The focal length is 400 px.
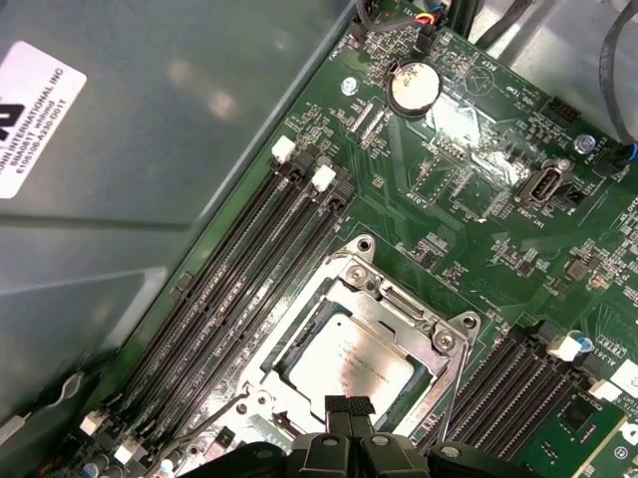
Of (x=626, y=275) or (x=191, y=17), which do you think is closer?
(x=191, y=17)

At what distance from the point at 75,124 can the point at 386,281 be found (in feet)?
0.407

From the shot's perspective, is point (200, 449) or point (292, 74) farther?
point (200, 449)

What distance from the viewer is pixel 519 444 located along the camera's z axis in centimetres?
16.4

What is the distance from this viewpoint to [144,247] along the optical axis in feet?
0.484

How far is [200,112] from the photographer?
122 mm

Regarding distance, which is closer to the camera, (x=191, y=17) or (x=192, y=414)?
(x=191, y=17)

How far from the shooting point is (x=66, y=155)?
0.284ft

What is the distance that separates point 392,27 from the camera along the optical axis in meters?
0.155

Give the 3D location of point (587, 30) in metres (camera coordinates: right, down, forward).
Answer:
(0.120, -0.095, 0.174)

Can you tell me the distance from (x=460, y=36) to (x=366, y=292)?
11.6 cm

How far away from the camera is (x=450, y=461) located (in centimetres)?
9.2

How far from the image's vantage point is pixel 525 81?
0.537 feet

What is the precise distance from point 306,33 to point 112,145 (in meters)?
0.090

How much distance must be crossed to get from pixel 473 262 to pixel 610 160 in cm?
6.5

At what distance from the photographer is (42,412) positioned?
0.541 ft

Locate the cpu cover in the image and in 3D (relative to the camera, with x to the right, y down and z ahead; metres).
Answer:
(404, 312), at (0.036, 0.028, 0.166)

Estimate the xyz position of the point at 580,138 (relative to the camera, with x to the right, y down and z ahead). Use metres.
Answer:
(0.108, -0.044, 0.161)
